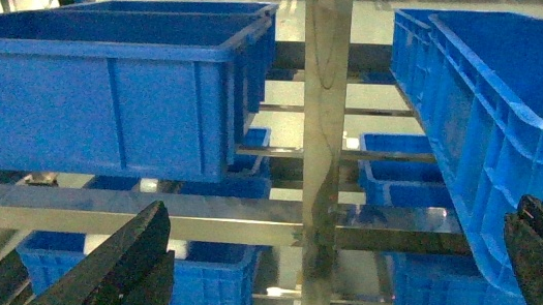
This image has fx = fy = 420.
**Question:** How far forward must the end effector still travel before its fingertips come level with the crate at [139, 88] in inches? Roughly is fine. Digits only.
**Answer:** 14

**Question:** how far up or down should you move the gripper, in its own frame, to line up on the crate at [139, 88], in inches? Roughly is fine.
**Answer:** down: 6

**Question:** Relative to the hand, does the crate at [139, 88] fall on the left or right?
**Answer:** left

